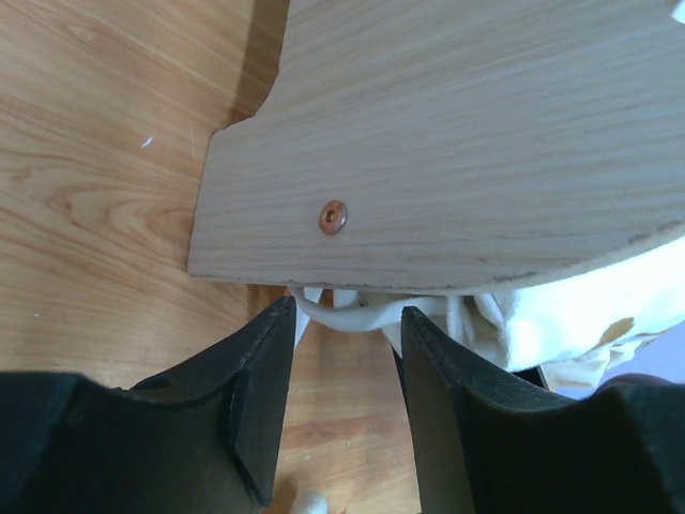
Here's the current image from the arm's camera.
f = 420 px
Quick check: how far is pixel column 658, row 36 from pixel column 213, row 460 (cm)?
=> roughly 12 centimetres
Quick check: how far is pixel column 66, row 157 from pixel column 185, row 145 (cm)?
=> roughly 5 centimetres
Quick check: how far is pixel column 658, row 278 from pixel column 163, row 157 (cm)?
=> roughly 21 centimetres
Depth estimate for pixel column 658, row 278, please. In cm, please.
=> roughly 15 centimetres
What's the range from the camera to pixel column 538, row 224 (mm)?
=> roughly 99 millimetres
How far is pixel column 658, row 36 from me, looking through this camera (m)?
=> roughly 0.09 metres
